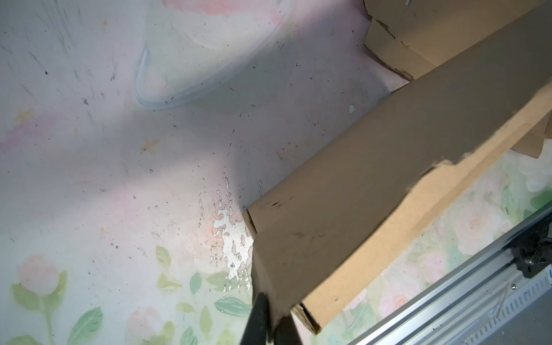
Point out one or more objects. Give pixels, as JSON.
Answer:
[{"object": "paper box", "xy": [343, 209]}]

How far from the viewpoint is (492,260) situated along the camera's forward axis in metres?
0.349

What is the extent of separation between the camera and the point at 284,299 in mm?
76

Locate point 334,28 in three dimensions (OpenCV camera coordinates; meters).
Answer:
(0.098, -0.221, 0.285)

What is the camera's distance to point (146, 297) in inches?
10.01

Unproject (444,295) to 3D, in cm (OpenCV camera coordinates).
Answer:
(30.6, 17.2, 33.3)

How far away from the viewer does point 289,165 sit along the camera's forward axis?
279mm

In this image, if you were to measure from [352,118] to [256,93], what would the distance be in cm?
14.8

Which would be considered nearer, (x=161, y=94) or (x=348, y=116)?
(x=161, y=94)

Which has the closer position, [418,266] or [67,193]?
[67,193]

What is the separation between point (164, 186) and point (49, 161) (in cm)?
13.2

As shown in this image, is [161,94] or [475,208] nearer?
[161,94]

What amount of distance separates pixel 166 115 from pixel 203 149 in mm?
61

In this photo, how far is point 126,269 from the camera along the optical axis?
0.819 ft

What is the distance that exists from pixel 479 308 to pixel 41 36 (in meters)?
0.748

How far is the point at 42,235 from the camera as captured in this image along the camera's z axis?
0.233 meters

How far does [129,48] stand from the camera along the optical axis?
243 millimetres

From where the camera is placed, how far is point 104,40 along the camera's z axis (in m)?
0.238
